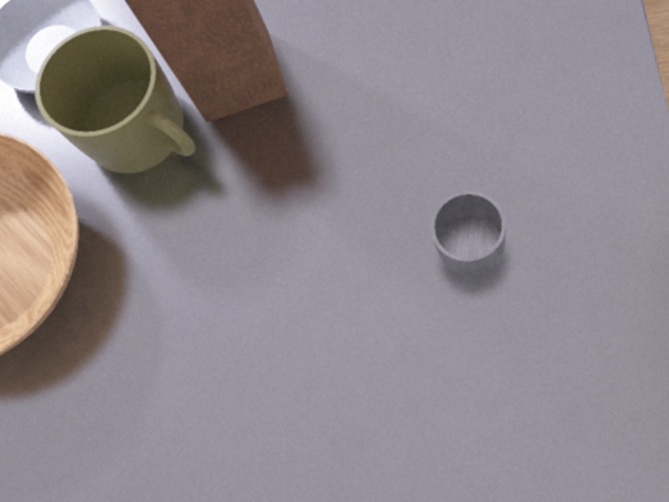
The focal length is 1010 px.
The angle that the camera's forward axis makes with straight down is 23°.
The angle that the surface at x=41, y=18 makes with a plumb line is 65°.
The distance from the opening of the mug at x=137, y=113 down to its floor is 2.7 inches.
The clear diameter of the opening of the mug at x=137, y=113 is 3.3 inches.
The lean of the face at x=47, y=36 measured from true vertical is 90°.
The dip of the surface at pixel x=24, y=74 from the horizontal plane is 24°.
